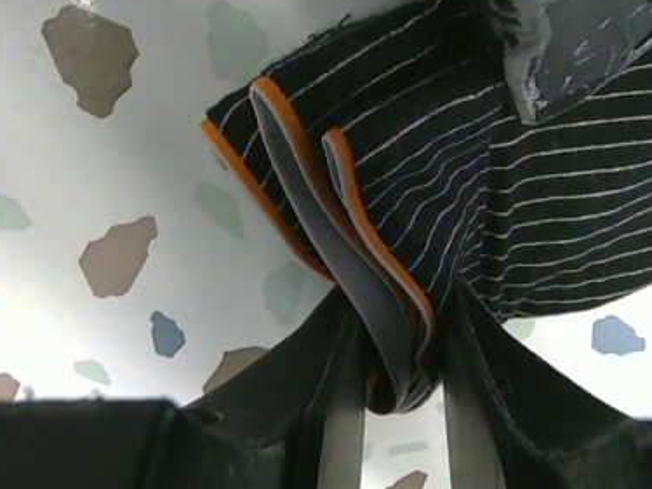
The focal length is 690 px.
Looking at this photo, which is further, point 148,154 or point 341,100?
point 148,154

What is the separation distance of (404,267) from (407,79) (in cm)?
3.3

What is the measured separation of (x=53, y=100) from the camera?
0.13 m

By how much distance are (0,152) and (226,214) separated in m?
0.04

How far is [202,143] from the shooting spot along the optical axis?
136 mm

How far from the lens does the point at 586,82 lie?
10.4cm

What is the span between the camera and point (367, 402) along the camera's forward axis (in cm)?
13.7

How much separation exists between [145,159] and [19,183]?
2.3cm

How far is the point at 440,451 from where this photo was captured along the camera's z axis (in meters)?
0.18

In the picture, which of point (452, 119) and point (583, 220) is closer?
point (452, 119)

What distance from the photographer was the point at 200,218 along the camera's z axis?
144 mm

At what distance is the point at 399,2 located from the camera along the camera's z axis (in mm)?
127

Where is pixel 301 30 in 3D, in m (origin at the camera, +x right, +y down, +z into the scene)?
(-0.004, -0.040, 0.128)

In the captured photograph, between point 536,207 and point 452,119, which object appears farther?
point 536,207

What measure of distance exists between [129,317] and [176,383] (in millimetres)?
20

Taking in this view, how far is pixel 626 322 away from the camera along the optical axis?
17.3cm

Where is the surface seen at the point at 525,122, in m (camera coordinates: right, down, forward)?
(0.036, -0.022, 0.119)

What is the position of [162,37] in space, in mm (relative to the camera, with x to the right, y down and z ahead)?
(-29, -37, 126)

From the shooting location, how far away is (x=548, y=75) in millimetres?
98

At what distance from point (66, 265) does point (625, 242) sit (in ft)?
0.39

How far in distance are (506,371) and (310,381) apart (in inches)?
1.03

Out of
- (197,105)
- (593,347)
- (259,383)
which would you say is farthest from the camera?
(593,347)

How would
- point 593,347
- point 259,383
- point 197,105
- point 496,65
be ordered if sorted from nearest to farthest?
point 259,383
point 496,65
point 197,105
point 593,347
